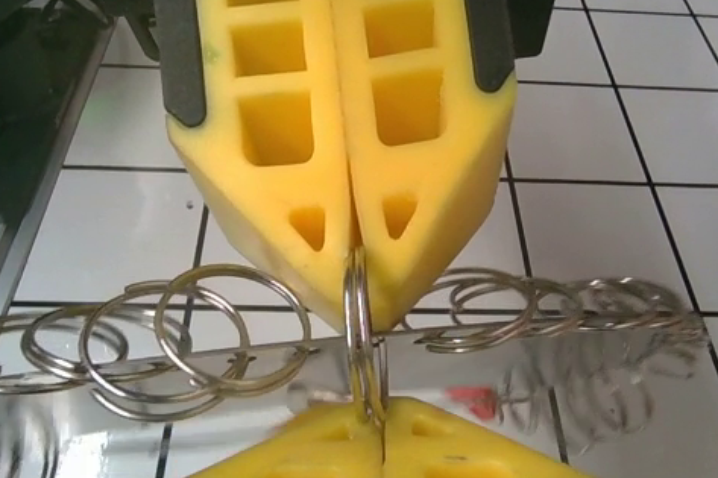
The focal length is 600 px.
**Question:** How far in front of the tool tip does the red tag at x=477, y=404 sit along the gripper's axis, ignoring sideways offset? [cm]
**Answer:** 16.8 centimeters.

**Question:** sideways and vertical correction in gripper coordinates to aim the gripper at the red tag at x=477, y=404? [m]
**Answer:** 0.053 meters to the right / 0.157 meters down.

